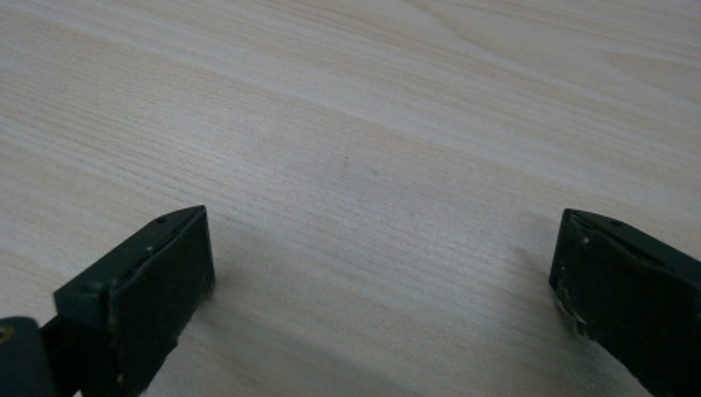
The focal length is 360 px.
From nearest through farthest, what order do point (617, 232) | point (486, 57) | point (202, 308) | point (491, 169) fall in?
1. point (617, 232)
2. point (202, 308)
3. point (491, 169)
4. point (486, 57)

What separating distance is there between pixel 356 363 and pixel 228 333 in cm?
3.5

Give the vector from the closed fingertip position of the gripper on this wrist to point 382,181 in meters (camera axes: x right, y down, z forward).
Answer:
(0.002, -0.014, 0.005)

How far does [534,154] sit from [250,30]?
0.122 m

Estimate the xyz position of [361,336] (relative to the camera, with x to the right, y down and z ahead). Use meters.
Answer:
(0.003, 0.037, 0.096)

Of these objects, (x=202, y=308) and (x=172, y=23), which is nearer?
(x=202, y=308)

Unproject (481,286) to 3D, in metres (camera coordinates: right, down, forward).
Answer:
(0.038, 0.025, 0.102)

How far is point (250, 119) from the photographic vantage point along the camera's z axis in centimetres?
12.9

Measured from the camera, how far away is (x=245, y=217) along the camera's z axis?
112 mm

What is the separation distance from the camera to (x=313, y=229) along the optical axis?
110 millimetres

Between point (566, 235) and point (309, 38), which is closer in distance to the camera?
point (566, 235)

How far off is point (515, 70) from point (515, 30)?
0.079ft

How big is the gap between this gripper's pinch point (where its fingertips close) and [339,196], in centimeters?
1.5

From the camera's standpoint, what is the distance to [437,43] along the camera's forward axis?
14.7 centimetres

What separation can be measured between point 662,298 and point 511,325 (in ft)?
0.136

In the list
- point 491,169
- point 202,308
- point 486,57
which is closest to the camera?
point 202,308

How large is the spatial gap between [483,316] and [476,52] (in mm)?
105

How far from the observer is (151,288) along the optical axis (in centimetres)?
6.4

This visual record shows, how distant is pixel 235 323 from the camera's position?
9.7 cm

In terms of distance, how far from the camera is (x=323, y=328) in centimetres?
9.7

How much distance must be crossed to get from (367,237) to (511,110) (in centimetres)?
7.4

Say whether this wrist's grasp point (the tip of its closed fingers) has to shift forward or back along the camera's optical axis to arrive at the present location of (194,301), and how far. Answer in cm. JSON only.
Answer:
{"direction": "back", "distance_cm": 3.3}

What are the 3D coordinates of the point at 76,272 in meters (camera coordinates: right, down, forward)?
(-0.078, 0.021, 0.103)

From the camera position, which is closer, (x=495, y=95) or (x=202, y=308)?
(x=202, y=308)

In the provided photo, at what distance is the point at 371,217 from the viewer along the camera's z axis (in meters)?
0.112

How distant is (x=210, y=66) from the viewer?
0.462 ft

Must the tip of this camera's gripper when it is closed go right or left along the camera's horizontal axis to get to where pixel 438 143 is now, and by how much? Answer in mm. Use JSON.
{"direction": "right", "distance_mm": 22}
